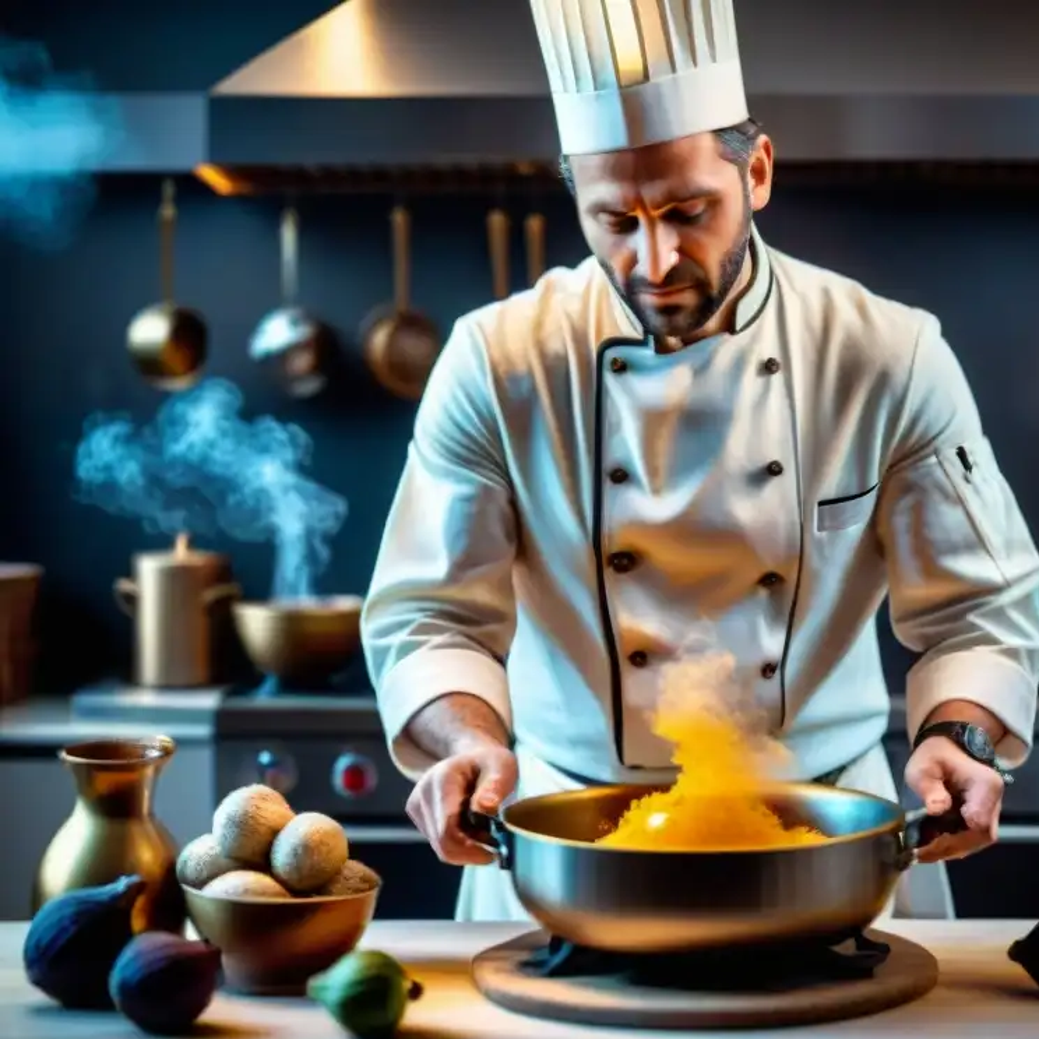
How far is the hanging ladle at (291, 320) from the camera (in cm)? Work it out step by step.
Endpoints: (293, 202), (253, 361)
True span ≈ 30.2 cm
Span in the image = sqrt((293 - 253)^2 + (361 - 202)^2) = 164 px
Focal length ≈ 2030 px
Distance from the camera = focal length * true span / span in the image = 2030 * 30.2 / 164 = 373.8 cm
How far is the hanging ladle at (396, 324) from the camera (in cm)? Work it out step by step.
Endpoints: (408, 208), (369, 372)
True span ≈ 30.9 cm
Span in the image = sqrt((408 - 369)^2 + (372 - 208)^2) = 169 px
Distance from the camera = focal length * true span / span in the image = 2030 * 30.9 / 169 = 371.2 cm
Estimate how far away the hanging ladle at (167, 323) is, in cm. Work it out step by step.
Endpoints: (174, 181), (131, 362)
True span ≈ 34.2 cm
Span in the image = sqrt((174 - 131)^2 + (362 - 181)^2) = 186 px
Distance from the camera = focal length * true span / span in the image = 2030 * 34.2 / 186 = 373.3 cm
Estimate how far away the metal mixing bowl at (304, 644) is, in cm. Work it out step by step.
Endpoints: (239, 639), (359, 633)
True span ≈ 19.9 cm
Span in the image = sqrt((359 - 239)^2 + (639 - 633)^2) = 120 px
Distance from the camera = focal length * true span / span in the image = 2030 * 19.9 / 120 = 336.6 cm
